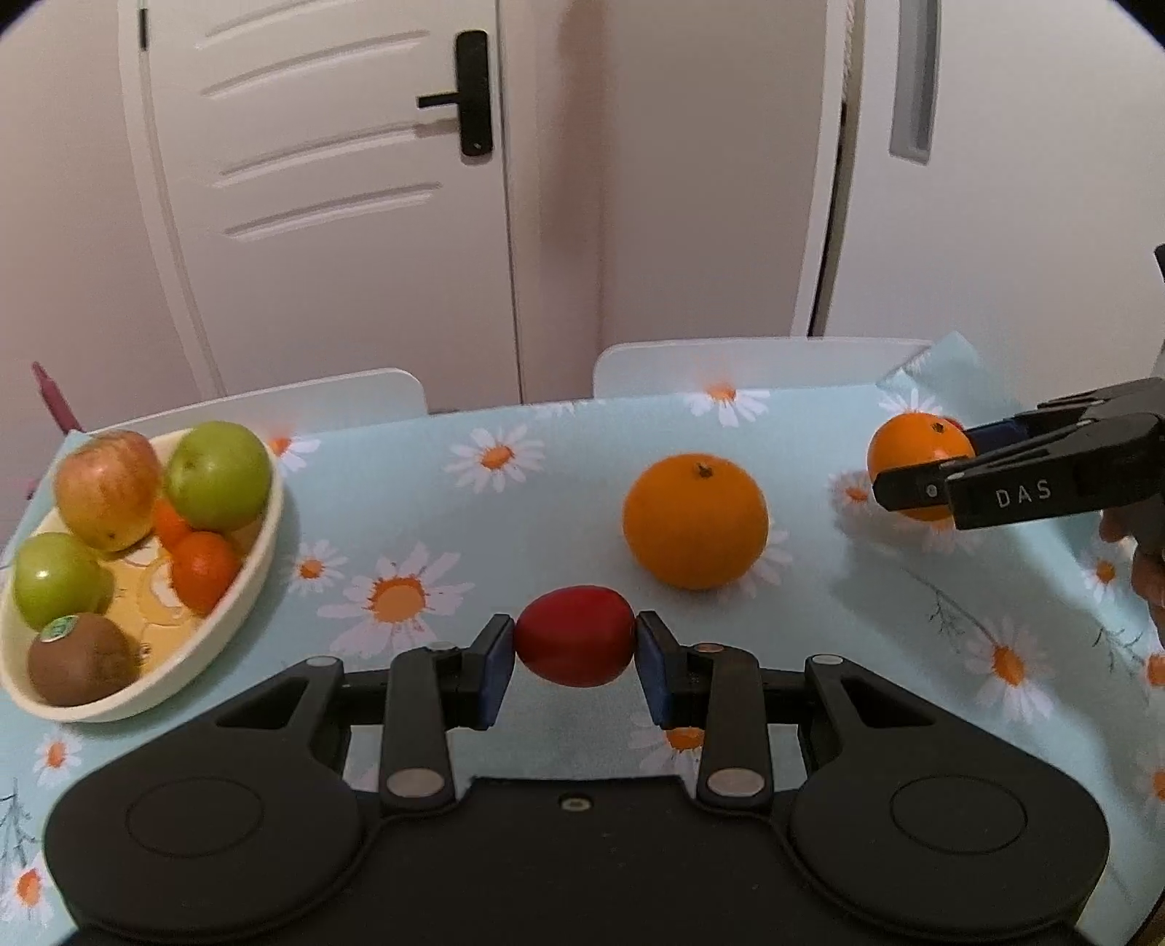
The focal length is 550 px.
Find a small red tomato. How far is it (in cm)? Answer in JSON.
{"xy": [572, 635], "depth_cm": 13.7}
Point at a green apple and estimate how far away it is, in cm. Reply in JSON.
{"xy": [220, 468], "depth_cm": 20.3}
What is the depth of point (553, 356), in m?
1.270
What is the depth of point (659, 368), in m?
0.331
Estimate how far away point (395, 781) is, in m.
0.061
